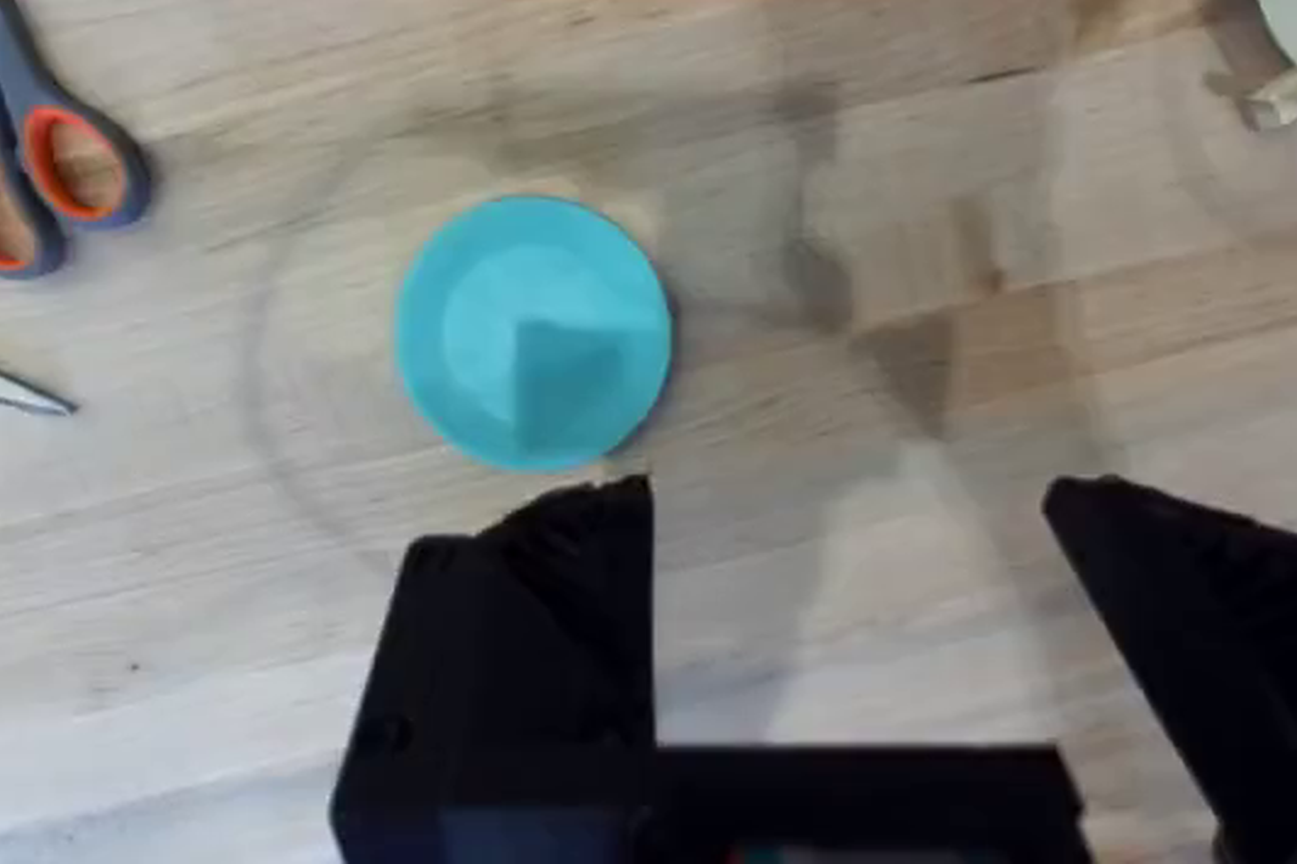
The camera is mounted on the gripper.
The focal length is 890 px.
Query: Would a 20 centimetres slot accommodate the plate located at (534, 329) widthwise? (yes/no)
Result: Yes
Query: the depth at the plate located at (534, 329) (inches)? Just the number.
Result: 14.7
